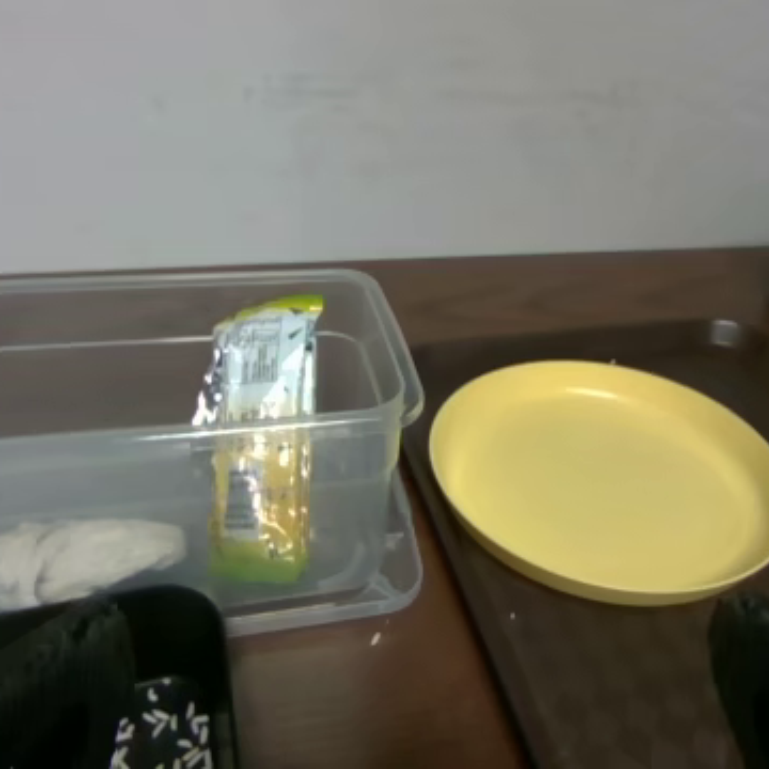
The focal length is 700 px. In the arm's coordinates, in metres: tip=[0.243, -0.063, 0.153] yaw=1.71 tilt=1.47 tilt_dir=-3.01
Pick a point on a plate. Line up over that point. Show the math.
Plate: pixel (618, 488)
Going straight down, the gripper lands: below the picture
Error right in the picture: about 0.119 m
Error up in the picture: about 0.220 m
Picture right, in the arm's axes = (cos(yaw), sin(yaw)) = (cos(1.71), sin(1.71)) = (-0.139, 0.990)
Picture up, in the arm's axes = (-sin(yaw), cos(yaw)) = (-0.990, -0.139)
Move = error right * picture right + error up * picture up = 0.119 * (-0.139, 0.990) + 0.220 * (-0.990, -0.139) = (-0.234, 0.087) m
New position = tip + move = (0.243, -0.063) + (-0.234, 0.087) = (0.009, 0.024) m
Length of the move = sqrt((-0.234)^2 + 0.087^2) = 0.250 m
Lined up before the move (within 0.02 m)? 0.250 >= 0.02, so no
